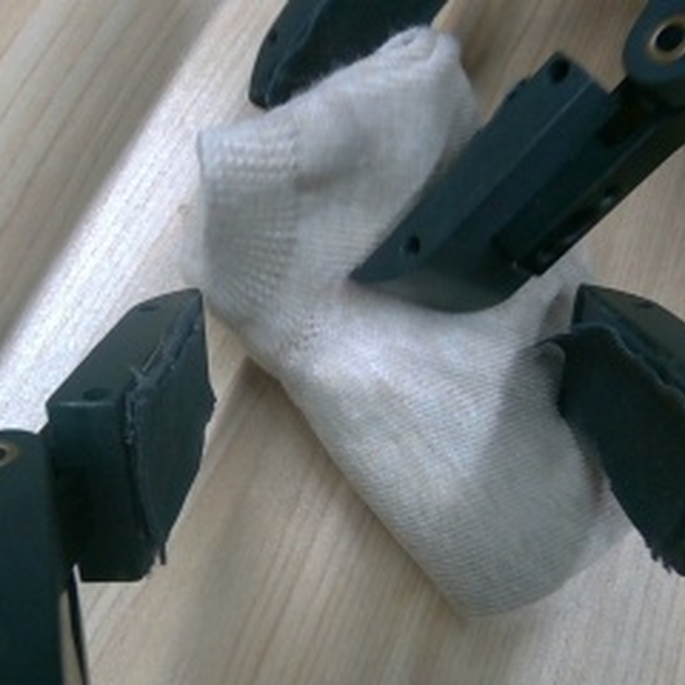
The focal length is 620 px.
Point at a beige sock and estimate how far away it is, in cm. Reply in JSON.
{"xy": [412, 386], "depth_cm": 9.2}
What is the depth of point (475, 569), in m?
0.09
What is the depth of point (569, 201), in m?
0.08
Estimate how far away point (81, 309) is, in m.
0.12
